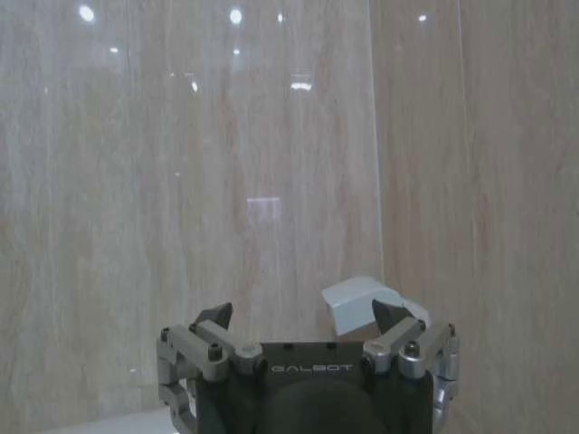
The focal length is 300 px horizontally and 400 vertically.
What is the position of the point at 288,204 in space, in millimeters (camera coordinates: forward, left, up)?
(520, 7, 25)

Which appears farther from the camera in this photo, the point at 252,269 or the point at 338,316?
the point at 252,269

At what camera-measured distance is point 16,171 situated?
47.8 centimetres

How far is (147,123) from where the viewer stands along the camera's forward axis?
510 millimetres

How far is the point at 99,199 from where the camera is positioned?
49.0 centimetres

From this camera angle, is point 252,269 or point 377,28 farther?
point 377,28

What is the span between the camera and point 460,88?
1.232ft

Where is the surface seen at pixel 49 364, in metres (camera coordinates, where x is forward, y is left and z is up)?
(0.452, 0.382, -0.166)

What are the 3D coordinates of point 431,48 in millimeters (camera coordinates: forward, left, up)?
(428, -208, 196)

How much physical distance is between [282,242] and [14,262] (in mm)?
434

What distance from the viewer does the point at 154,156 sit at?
50.6 cm

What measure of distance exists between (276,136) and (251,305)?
229 mm

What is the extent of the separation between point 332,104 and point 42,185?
515 millimetres

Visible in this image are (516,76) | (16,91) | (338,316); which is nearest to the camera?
(516,76)

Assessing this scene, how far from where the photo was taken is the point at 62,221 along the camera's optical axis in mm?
479

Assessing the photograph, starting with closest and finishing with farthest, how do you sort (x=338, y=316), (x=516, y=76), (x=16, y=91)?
(x=516, y=76)
(x=338, y=316)
(x=16, y=91)

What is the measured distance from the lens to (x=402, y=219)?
20.95 inches

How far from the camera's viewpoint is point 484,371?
360 mm

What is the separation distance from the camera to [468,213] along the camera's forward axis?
1.229ft

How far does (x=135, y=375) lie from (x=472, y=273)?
0.512 m

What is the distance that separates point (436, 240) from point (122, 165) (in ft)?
1.726

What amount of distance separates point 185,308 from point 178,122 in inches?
9.66
